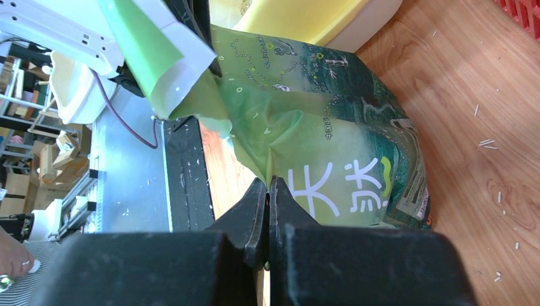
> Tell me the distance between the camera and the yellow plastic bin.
28.4cm
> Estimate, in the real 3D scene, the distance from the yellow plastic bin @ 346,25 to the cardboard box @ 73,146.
267.8cm
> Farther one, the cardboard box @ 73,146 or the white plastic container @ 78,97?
the cardboard box
